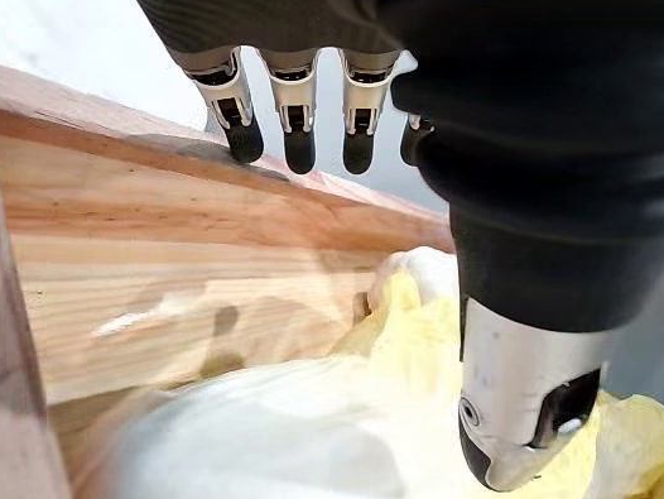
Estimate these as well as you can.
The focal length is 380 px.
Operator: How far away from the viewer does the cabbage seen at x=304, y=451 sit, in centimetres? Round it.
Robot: Its depth is about 11cm.
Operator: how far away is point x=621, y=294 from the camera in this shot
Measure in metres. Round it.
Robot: That's 0.06m.
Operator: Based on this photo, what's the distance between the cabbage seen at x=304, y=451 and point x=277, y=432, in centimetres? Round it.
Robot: That's roughly 1cm.
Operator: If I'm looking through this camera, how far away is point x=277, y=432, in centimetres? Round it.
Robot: About 11cm.
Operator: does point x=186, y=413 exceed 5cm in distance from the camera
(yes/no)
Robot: yes
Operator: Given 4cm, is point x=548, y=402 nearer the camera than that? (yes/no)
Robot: no
